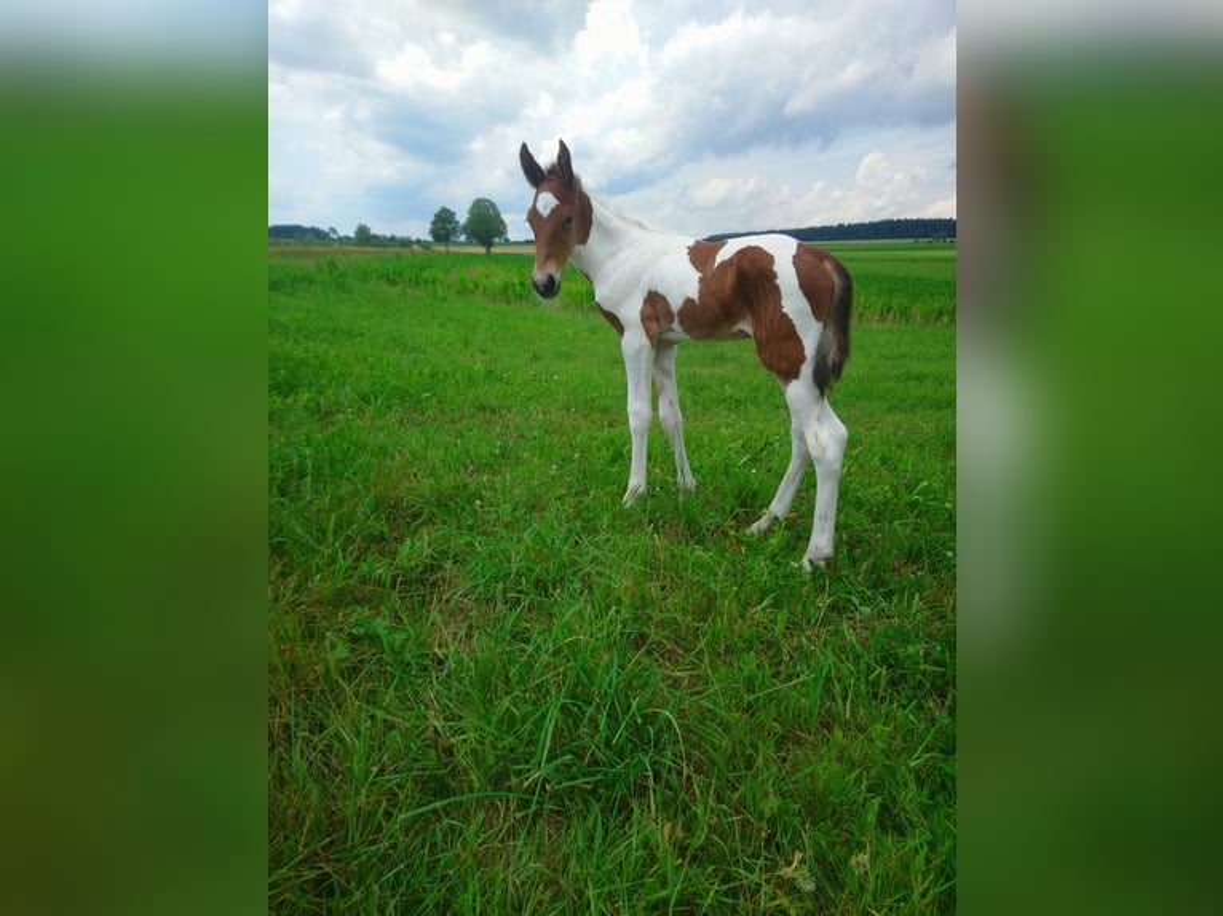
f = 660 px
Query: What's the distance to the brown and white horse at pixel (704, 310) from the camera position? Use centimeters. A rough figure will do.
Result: about 214 cm
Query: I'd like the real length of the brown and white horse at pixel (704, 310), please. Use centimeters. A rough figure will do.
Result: about 140 cm
